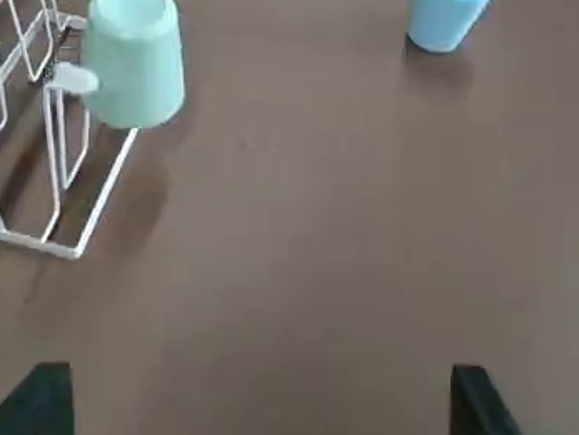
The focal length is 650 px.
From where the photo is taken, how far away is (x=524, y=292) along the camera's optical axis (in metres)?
0.540

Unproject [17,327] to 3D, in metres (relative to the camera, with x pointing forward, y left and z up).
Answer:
(0.458, 0.188, -0.076)

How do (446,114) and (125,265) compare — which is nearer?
(125,265)

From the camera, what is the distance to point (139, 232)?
0.509m

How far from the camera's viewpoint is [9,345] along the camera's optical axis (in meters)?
0.452

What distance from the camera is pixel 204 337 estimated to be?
47.7 cm

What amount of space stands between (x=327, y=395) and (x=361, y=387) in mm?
26

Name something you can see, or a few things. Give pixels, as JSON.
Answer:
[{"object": "drying rack", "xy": [37, 132]}]

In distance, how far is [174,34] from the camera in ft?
1.375

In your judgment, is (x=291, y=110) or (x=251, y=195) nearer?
(x=251, y=195)

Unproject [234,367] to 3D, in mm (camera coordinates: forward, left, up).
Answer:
(470, 39, -106)

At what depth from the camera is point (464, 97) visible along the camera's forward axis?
0.642 metres

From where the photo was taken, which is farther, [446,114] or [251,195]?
[446,114]

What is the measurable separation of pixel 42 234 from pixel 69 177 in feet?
0.167

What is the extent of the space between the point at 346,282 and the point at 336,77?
0.715ft

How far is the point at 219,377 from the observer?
1.526 ft

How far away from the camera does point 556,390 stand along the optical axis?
0.501 m

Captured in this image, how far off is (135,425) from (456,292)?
264mm
